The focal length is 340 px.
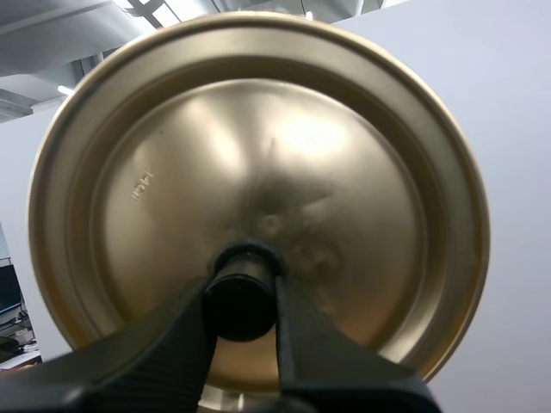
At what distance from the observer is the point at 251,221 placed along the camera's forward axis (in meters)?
0.15

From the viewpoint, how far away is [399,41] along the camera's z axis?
1.635 feet

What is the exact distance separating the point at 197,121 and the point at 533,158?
506 mm

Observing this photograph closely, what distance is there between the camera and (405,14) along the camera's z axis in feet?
1.63

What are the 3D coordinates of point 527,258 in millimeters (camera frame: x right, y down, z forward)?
(343, 74, 463)

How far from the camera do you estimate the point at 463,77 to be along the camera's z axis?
0.48 metres

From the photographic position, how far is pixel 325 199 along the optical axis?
0.14m

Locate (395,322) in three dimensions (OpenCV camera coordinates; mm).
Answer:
(52, 53, 151)

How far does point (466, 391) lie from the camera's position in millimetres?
480

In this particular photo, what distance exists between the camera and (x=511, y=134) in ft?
1.55

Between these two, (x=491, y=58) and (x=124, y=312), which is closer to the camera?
(x=124, y=312)

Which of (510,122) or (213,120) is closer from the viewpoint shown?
(213,120)

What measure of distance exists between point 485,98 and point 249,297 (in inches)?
20.11

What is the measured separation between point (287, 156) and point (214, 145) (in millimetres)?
32

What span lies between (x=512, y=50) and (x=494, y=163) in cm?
16.3

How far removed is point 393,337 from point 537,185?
1.464 feet

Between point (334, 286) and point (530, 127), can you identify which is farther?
point (530, 127)

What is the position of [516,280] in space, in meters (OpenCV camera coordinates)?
(0.331, 0.106, 0.465)

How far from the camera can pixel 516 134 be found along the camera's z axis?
1.542ft

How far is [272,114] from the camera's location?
0.14 m

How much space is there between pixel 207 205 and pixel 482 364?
0.51 meters
